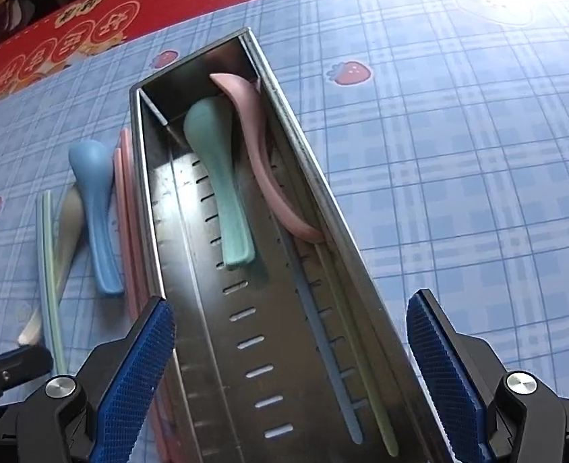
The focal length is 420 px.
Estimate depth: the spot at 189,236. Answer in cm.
Around 25 centimeters.
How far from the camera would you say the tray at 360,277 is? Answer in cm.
Around 16 centimeters.
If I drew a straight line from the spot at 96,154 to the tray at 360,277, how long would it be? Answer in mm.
Around 221 millimeters.
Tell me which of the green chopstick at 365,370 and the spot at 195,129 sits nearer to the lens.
The green chopstick at 365,370.
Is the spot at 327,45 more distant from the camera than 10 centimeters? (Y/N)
Y.
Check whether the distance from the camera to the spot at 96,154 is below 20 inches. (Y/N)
Y.
